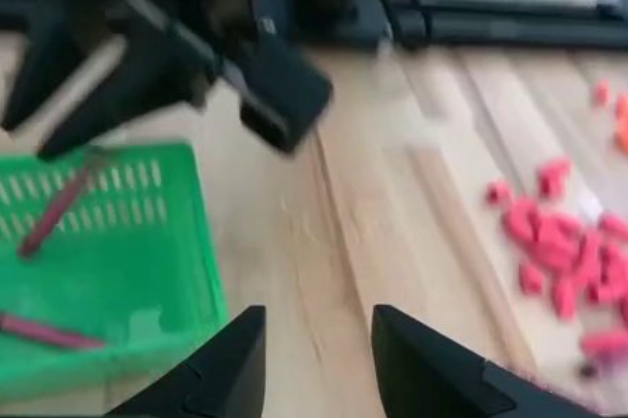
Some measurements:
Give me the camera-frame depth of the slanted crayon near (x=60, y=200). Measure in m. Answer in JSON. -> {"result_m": 0.240}
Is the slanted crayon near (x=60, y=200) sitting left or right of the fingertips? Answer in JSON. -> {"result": "left"}
